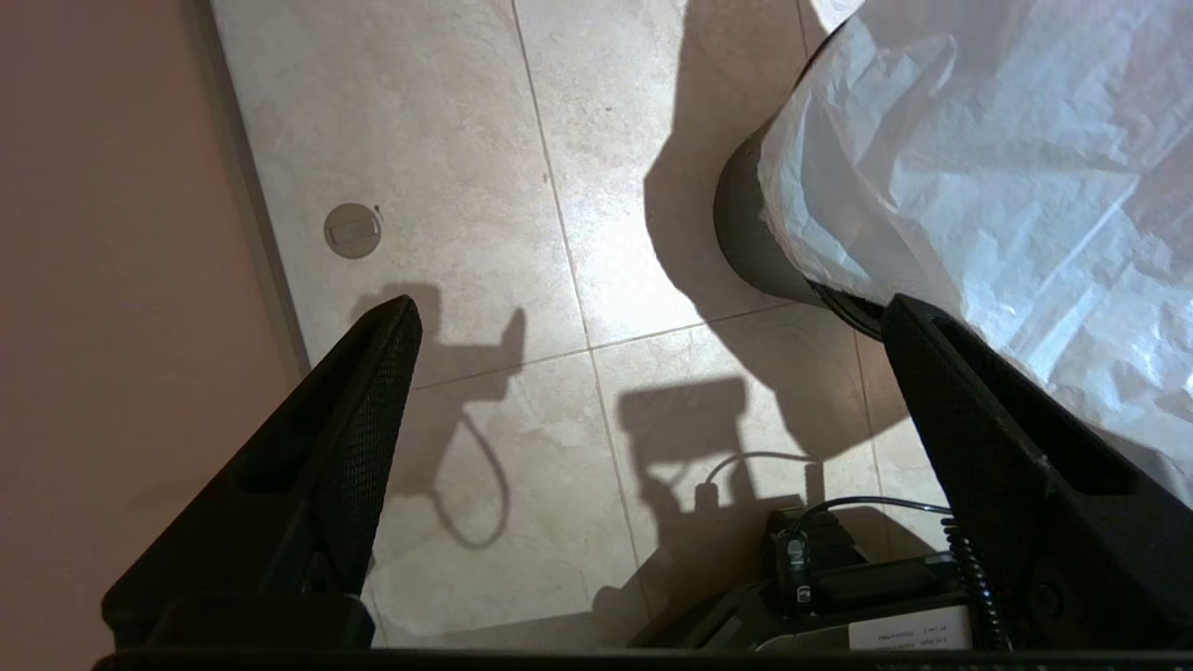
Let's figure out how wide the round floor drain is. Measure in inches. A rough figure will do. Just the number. 2
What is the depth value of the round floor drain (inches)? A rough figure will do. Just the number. 26
